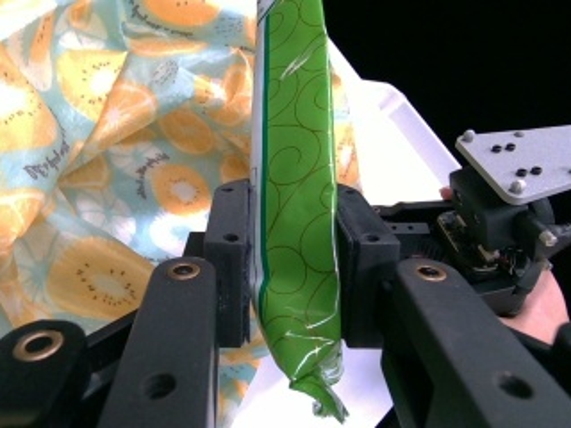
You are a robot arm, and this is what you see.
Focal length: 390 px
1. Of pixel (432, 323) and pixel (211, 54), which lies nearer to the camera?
pixel (432, 323)
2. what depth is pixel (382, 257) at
Roughly 8 cm.
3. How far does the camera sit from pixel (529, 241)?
Looks like 19 cm.
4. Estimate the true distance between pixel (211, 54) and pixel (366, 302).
approx 20 cm
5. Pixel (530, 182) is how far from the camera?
I'd say 18 cm.
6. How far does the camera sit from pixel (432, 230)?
The depth is 24 cm.
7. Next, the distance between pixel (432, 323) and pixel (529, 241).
Roughly 15 cm.
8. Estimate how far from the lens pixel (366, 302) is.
The camera is 8 cm from pixel (366, 302).
